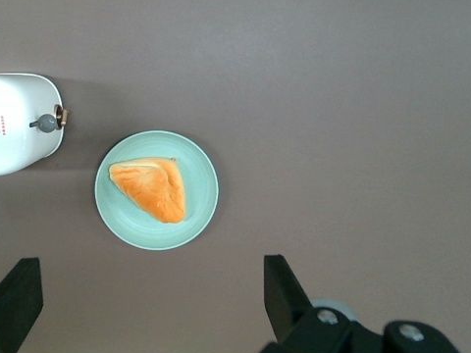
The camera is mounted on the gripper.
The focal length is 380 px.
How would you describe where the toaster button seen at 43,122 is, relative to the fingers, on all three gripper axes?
170 mm left; 11 mm up; 341 mm forward

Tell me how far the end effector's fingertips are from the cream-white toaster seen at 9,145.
368 mm

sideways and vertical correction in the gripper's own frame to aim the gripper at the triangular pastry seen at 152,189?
35 mm left; 105 mm down

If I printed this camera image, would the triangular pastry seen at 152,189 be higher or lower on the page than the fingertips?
higher

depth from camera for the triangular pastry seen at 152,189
588 mm

